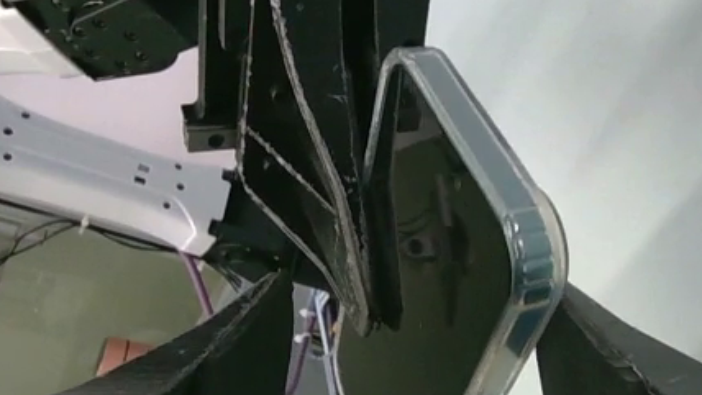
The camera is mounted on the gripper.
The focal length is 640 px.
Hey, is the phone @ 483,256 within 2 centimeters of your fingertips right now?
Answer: no
